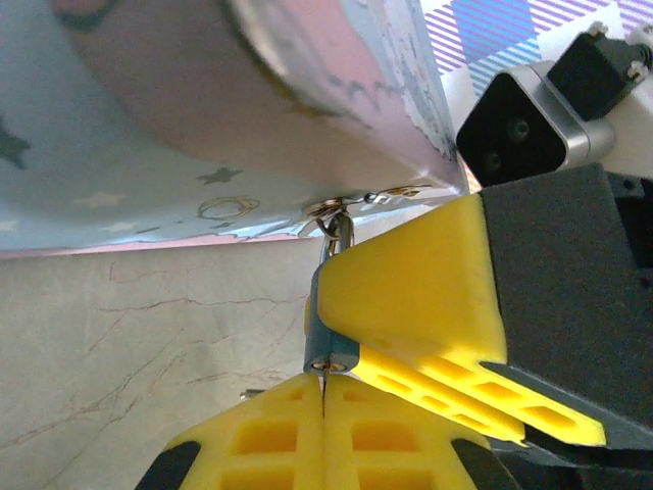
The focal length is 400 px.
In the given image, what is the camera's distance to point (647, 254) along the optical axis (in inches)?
3.76

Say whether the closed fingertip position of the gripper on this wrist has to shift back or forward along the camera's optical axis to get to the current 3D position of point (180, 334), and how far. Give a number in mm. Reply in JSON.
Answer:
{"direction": "forward", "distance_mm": 24}

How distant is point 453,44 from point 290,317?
1.786ft

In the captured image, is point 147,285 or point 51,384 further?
point 147,285

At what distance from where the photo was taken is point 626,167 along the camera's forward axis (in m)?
0.13

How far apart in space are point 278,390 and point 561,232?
0.07 m

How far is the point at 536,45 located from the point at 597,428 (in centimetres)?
58.8

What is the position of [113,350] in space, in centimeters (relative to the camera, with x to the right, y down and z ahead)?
(-5.1, 2.6, 9.8)

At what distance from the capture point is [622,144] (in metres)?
0.13

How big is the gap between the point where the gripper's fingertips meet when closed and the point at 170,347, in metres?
0.05

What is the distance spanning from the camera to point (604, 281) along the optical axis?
76mm

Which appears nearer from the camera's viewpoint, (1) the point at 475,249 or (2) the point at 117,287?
(1) the point at 475,249

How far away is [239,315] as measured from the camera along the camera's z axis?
0.465 feet

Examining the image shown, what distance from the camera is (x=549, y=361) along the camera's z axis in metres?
0.07

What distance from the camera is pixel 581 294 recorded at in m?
0.07

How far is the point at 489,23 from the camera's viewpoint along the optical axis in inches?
21.27

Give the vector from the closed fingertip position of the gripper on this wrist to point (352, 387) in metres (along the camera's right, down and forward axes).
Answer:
(0.006, -0.006, -0.009)

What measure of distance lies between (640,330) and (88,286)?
117 millimetres

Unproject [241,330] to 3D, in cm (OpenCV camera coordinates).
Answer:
(-2.8, 2.9, 14.1)

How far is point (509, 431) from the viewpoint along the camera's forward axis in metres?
0.10

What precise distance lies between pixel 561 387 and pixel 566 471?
1.041 ft

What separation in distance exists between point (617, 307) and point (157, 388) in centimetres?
10.8

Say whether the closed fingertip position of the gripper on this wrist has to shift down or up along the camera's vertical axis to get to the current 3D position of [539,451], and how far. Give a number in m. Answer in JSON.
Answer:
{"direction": "down", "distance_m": 0.019}

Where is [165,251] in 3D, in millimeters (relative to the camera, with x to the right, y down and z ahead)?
(-46, 2, 119)

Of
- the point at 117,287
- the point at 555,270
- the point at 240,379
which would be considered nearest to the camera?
the point at 555,270

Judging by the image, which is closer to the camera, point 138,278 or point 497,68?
point 138,278

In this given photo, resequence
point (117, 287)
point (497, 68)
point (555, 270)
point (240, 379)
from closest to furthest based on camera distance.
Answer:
point (555, 270) → point (117, 287) → point (240, 379) → point (497, 68)
